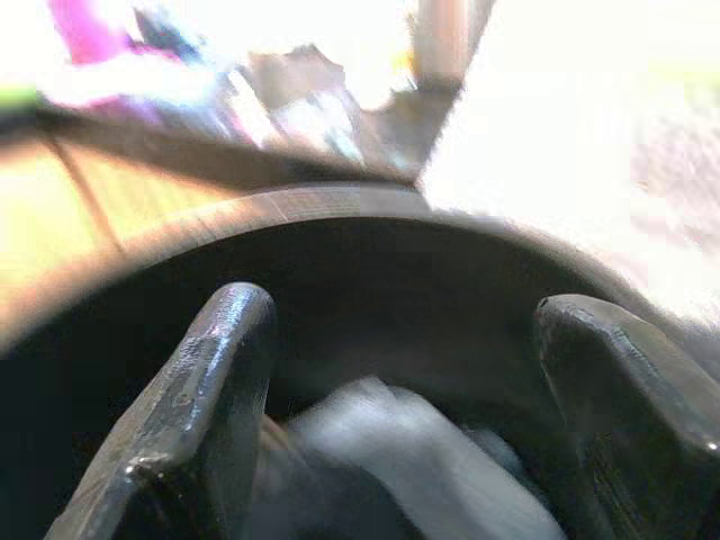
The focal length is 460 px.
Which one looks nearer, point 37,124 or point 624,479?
point 624,479

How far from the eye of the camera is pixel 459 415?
1.044ft

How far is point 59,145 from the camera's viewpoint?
96.1cm

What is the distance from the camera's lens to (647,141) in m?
0.187

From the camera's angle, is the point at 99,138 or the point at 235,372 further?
the point at 99,138

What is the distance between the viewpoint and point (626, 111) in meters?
0.189

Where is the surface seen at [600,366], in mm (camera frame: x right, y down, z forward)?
(40, 17, 78)

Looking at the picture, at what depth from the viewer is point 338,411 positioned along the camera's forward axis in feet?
0.953

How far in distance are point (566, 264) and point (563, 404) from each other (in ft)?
0.338

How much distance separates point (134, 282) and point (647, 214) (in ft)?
0.811

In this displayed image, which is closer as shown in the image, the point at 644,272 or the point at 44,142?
the point at 644,272

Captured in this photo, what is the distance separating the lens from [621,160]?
194 millimetres

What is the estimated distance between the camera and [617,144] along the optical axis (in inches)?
7.64

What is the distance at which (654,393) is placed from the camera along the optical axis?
0.064 meters

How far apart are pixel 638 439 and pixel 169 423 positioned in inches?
2.61

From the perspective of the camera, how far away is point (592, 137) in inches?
7.84

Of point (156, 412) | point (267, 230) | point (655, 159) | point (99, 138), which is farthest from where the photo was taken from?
point (99, 138)

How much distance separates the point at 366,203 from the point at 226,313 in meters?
0.185

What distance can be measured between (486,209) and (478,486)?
15.9cm

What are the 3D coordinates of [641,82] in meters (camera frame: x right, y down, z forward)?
(0.112, -0.075, 0.184)

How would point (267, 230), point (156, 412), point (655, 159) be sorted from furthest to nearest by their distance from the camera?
point (267, 230) > point (655, 159) > point (156, 412)

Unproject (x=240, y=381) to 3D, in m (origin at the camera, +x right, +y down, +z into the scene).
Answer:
(-0.020, 0.018, 0.072)
